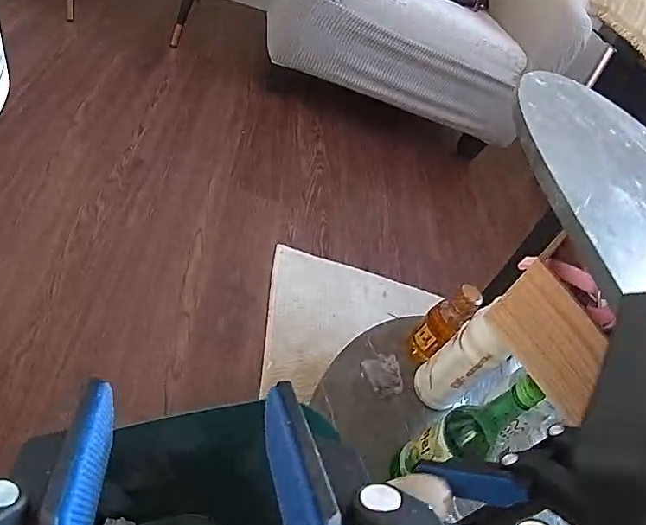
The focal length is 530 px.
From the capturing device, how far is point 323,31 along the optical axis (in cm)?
109.5

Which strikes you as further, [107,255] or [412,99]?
[412,99]

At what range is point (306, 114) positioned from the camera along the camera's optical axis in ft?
4.136

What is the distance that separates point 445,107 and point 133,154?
29.39 inches

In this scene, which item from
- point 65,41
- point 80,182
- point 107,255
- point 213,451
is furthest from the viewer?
point 65,41

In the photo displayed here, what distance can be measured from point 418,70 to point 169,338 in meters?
0.825

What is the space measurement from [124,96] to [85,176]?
0.288 meters

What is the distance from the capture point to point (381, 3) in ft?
3.409

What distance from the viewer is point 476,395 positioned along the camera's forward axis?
0.619m

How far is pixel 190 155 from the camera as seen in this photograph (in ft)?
3.240

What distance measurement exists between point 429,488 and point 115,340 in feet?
1.831

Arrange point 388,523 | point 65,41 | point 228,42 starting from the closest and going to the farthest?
point 388,523 → point 65,41 → point 228,42

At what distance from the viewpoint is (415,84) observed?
1.188m

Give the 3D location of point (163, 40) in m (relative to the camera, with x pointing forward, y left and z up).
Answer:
(1.268, 0.395, 0.589)

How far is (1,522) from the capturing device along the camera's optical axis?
62mm

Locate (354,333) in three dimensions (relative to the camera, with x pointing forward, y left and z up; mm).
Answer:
(858, -52, -113)

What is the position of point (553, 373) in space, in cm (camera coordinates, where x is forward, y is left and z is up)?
(41.7, -20.0, -9.1)

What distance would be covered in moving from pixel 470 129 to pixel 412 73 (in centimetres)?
23.4

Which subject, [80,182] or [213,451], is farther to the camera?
[80,182]

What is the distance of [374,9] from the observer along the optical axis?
1.047 m

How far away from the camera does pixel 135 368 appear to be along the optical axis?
0.662 meters

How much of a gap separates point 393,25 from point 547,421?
2.927 ft

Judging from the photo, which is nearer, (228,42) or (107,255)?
(107,255)
